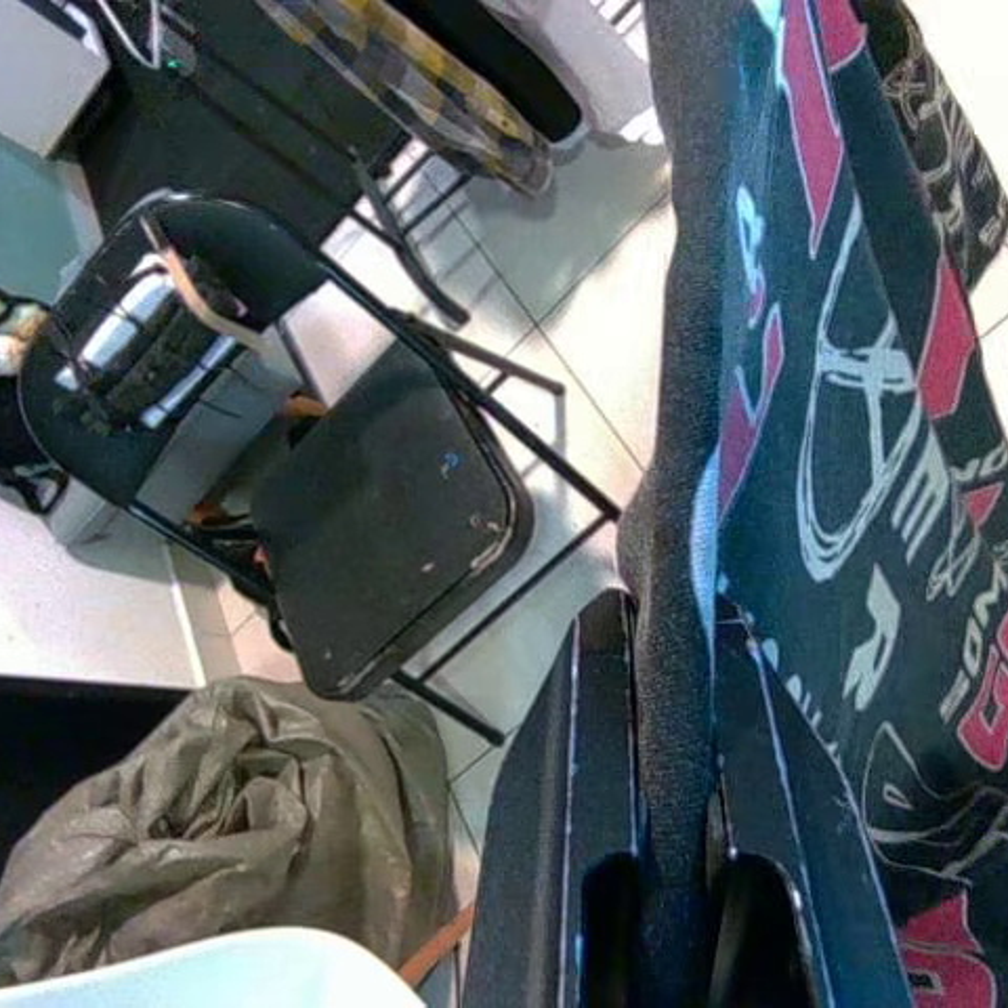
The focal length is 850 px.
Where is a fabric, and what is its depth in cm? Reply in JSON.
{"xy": [376, 51], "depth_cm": 112.0}
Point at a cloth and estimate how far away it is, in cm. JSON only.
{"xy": [274, 807], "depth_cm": 103.1}
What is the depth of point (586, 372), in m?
1.347
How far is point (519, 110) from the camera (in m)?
1.312
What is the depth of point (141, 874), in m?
0.939
